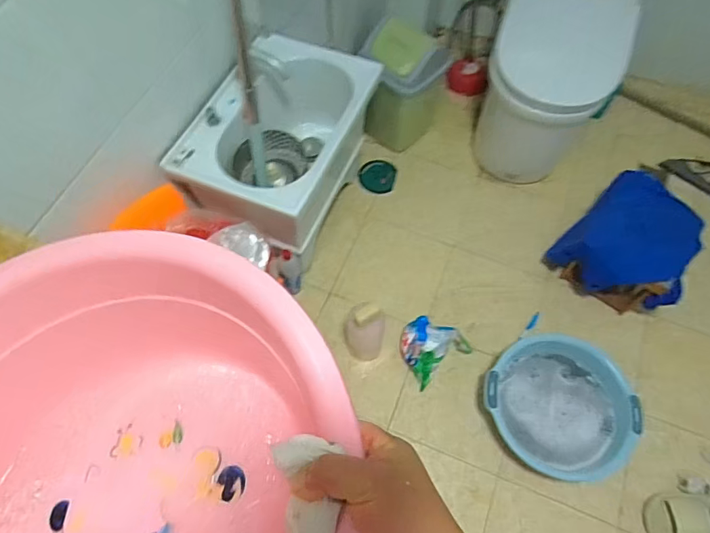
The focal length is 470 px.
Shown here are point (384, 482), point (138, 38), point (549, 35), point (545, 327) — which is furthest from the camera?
point (545, 327)

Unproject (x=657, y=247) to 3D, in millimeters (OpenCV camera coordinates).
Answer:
(842, -52, 1298)

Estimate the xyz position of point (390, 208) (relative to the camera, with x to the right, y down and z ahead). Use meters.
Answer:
(0.130, -0.213, 1.710)

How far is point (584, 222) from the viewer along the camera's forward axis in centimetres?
145.6

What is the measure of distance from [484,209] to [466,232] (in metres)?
0.118

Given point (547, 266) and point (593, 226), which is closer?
point (593, 226)

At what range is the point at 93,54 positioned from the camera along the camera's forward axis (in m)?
0.872

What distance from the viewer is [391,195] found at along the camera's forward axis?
5.644ft

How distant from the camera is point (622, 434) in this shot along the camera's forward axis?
1239mm

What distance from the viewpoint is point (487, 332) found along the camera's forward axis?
1547mm

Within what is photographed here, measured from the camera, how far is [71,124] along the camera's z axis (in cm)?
90.6

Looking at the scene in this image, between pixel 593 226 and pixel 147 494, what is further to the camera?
pixel 593 226

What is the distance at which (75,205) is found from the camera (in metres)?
1.007

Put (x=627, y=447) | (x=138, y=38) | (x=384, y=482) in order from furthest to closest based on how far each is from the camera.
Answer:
(x=627, y=447), (x=138, y=38), (x=384, y=482)

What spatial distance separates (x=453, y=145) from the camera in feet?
5.898

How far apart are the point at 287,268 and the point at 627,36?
1.153 meters

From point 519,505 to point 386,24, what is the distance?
4.722 feet

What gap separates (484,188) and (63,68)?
1.329 m

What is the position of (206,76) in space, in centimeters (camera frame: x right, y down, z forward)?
(-36.5, -46.5, 114.5)

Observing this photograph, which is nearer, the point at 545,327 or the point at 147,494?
the point at 147,494

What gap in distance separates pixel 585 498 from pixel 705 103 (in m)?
1.581

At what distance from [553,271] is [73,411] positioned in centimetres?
148.4

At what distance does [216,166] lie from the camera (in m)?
1.193
